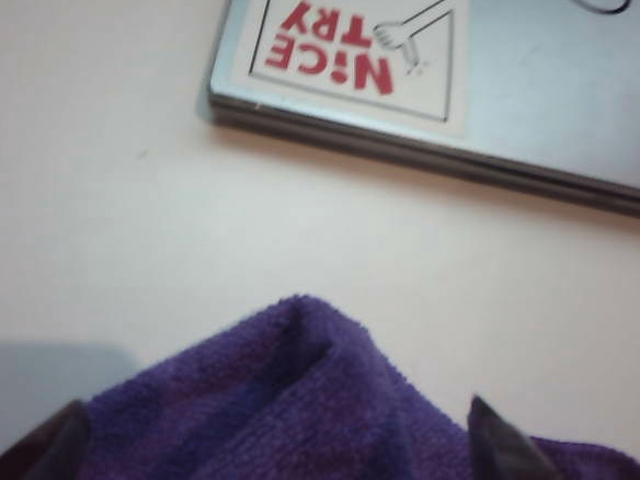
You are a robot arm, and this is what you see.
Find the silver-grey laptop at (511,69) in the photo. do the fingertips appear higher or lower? lower
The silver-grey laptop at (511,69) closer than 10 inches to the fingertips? yep
